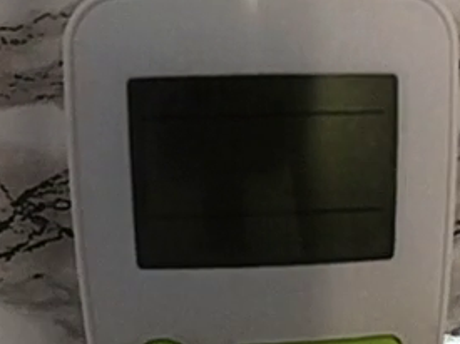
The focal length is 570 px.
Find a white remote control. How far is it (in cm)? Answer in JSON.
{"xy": [263, 141], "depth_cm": 7.5}
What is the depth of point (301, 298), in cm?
7.8
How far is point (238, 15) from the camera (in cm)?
7.3
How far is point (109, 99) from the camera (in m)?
0.073
